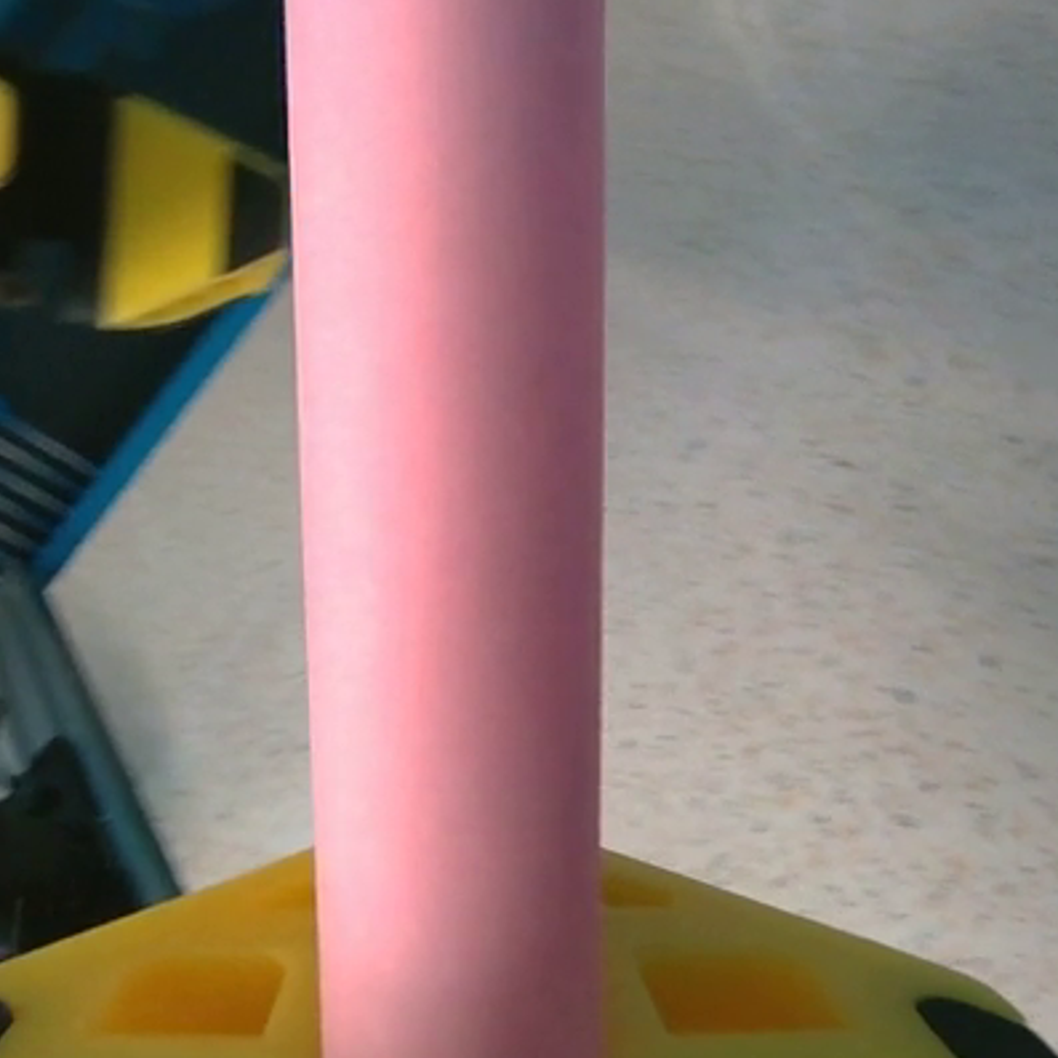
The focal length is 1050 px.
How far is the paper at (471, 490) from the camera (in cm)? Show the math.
Actual span ≈ 1.6 cm
Edge pixels: (302, 490), (603, 490)
Span in pixels = 603 - 302 = 301 px
Distance = focal length × actual span / span in pixels = 1050 × 1.6 / 301 = 5.6 cm
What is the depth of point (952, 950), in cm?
27.9
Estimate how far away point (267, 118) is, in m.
0.757
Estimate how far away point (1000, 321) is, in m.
0.362
